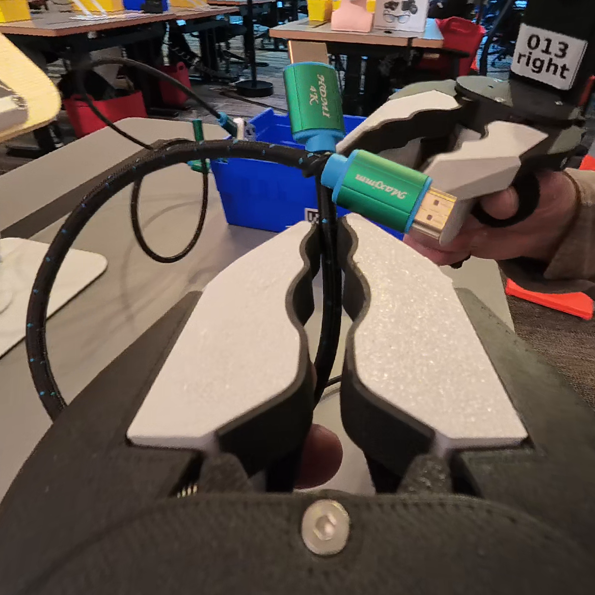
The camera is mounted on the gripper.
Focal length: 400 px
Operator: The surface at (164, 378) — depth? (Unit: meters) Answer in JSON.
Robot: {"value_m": 0.077}
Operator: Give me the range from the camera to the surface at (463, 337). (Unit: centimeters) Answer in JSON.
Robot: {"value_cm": 8.0}
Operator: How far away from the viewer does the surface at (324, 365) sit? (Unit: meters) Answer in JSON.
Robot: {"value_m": 0.138}
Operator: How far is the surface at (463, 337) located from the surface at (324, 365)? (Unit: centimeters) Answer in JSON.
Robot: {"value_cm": 6.4}
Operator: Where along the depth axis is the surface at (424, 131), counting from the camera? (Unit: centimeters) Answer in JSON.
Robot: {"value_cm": 20.0}
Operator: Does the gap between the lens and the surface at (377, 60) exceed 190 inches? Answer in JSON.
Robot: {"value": false}
